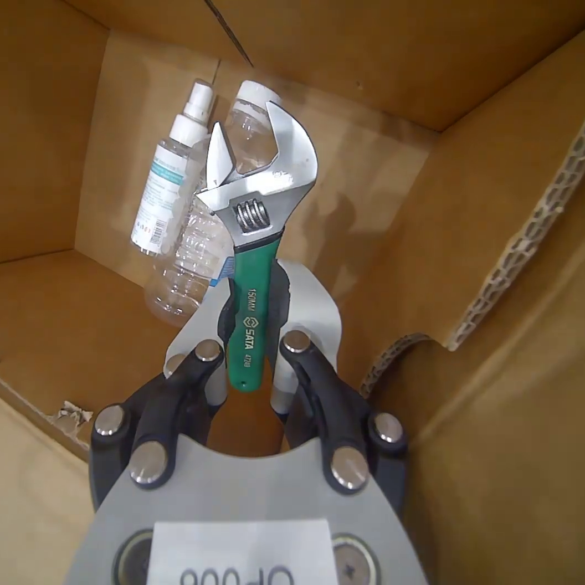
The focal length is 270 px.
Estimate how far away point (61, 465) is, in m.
0.136
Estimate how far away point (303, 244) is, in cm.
22.3
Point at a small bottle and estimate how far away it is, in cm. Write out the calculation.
Position in the image: (165, 177)
Edges: (138, 246), (205, 82)
Size in the image = sqrt((205 - 138)**2 + (246 - 82)**2) = 177 px
Actual size ~ 13.8 cm
Distance = focal length * actual size / size in the image = 270 * 13.8 / 177 = 21.1 cm
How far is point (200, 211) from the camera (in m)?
0.202
